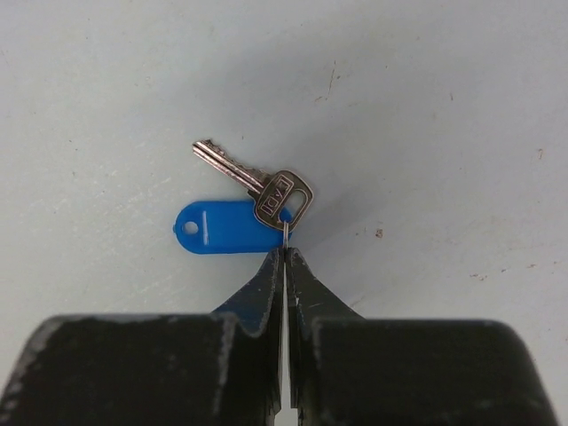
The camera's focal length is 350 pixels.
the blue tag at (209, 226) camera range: 6 in
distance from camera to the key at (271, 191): 6 in
